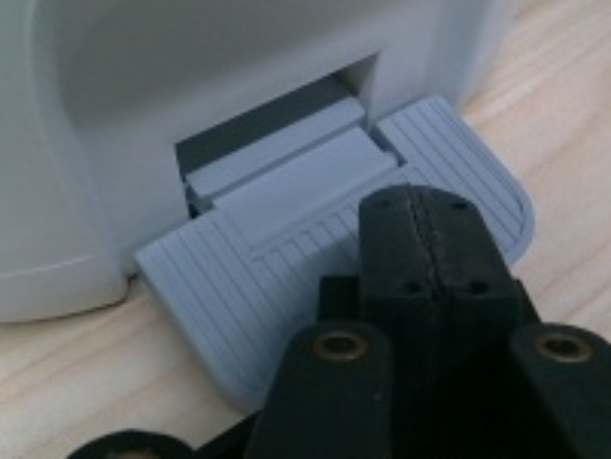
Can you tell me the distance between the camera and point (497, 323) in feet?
0.25

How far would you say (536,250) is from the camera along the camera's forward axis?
0.13 m

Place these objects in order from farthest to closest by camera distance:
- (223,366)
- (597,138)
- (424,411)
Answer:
(597,138) → (223,366) → (424,411)

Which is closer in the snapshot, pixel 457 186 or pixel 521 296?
pixel 521 296

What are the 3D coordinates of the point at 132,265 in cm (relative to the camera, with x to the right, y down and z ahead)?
(-3.0, 0.6, 11.9)

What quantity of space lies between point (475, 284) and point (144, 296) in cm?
6.9

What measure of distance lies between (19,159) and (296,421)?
0.158ft

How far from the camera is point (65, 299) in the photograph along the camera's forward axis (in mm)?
114

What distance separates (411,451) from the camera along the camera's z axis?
78 mm

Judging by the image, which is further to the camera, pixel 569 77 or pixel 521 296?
pixel 569 77

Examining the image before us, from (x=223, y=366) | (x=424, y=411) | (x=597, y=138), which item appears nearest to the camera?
(x=424, y=411)

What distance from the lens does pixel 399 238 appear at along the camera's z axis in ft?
0.29

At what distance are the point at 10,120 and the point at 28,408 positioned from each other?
0.187ft

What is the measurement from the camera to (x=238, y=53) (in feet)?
0.30

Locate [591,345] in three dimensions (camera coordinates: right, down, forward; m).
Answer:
(0.031, 0.013, 0.070)

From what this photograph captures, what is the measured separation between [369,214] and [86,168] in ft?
0.13

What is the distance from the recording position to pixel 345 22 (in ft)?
0.33

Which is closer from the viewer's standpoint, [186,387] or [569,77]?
[186,387]

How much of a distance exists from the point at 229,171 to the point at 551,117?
82 millimetres

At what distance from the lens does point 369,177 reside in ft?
0.41

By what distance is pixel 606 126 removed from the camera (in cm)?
15.3

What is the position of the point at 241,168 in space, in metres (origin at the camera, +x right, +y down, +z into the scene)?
(-0.011, -0.011, 0.122)
